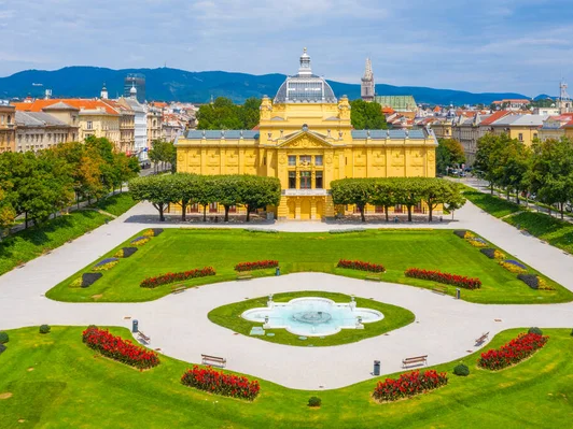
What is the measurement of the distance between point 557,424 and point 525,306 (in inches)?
891

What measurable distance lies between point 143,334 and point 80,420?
13.0 meters

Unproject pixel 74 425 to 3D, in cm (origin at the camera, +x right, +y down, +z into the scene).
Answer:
(-1045, 1043, 3530)

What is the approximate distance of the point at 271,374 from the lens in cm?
4183

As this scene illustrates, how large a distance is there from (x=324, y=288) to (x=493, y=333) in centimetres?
1813

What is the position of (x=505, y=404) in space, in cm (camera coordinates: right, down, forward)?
(1157, 1006, 3741)

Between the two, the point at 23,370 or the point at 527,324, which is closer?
the point at 23,370

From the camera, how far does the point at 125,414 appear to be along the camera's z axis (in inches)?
1439

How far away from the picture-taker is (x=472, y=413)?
36404 mm

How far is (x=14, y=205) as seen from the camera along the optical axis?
7854 centimetres

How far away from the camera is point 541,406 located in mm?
37102

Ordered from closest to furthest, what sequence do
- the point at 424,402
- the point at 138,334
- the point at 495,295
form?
1. the point at 424,402
2. the point at 138,334
3. the point at 495,295

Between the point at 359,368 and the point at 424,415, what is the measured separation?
7.17 meters

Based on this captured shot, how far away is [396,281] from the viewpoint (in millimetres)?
65991

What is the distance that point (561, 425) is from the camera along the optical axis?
35.0 meters

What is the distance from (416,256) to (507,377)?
125 feet

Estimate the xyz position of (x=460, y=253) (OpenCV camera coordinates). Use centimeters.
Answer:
(1952, 435, 7962)

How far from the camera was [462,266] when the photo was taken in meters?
72.8

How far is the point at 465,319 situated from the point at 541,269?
21.6m

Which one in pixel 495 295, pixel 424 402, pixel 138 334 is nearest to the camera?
pixel 424 402

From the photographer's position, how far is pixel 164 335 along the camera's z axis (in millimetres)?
49276

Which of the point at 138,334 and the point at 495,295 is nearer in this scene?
the point at 138,334

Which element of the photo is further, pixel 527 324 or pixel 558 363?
pixel 527 324
